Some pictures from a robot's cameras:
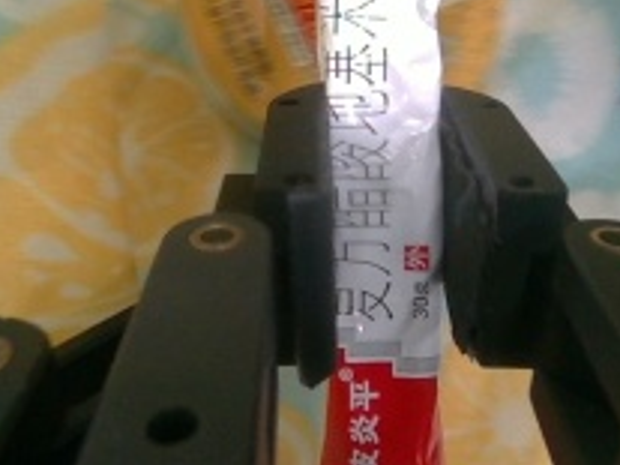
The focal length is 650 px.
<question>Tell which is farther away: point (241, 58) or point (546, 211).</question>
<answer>Point (241, 58)</answer>
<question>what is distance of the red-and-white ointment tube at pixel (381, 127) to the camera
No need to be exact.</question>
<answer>90 mm</answer>
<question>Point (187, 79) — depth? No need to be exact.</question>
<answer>153 mm</answer>
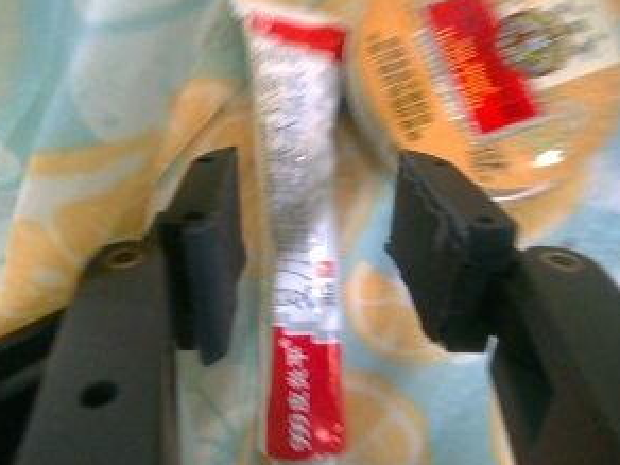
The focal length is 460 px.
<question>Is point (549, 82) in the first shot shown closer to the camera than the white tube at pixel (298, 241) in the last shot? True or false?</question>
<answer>False</answer>
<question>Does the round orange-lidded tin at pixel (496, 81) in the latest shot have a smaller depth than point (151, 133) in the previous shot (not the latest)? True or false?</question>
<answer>True</answer>
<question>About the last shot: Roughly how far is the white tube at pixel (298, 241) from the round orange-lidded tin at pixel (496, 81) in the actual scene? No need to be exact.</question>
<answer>64 mm</answer>
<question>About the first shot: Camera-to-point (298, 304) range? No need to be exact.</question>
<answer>82 mm</answer>
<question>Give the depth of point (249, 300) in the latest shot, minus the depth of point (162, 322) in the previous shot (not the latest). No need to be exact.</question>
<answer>56 mm</answer>
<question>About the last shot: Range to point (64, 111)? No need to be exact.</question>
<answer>65 mm</answer>
